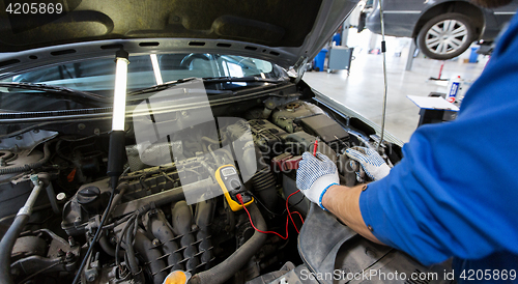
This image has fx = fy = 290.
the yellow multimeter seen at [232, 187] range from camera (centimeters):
93.4
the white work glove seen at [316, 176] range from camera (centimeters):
83.7
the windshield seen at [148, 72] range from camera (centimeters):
128.2
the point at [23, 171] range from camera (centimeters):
90.3
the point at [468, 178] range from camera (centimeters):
46.9
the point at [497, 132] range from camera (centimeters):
44.6
